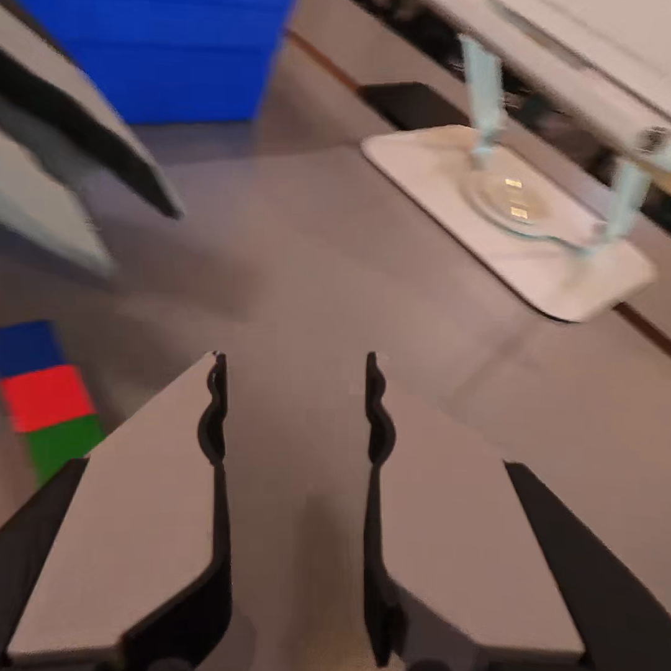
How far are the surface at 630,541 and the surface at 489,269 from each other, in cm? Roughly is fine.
about 20 cm
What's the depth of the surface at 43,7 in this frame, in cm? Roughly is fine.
about 28 cm
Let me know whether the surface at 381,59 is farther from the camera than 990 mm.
no
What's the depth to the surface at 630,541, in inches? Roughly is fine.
about 10 in
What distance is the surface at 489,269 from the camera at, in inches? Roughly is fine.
about 15 in
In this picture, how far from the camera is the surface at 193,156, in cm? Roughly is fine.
about 36 cm
